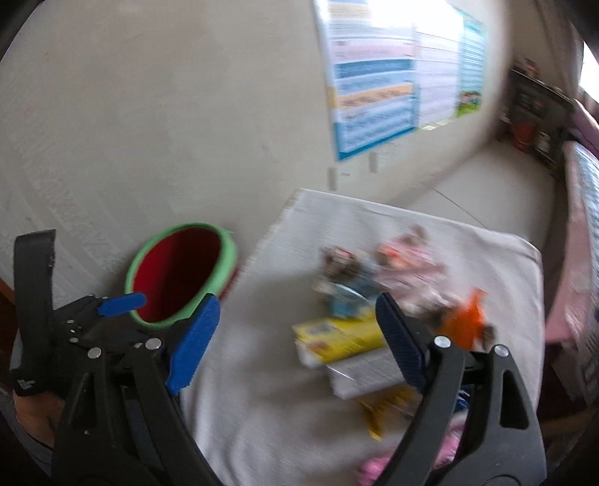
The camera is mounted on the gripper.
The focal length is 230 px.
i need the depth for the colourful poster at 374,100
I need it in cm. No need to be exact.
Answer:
around 56 cm
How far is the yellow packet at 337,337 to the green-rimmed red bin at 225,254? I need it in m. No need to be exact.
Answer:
around 0.22 m
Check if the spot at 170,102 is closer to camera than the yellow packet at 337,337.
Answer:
no
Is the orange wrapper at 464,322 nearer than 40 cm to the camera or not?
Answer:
yes
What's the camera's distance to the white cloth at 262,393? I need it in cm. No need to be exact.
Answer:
around 24 cm
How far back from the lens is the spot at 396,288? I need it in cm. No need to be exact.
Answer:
around 27 cm
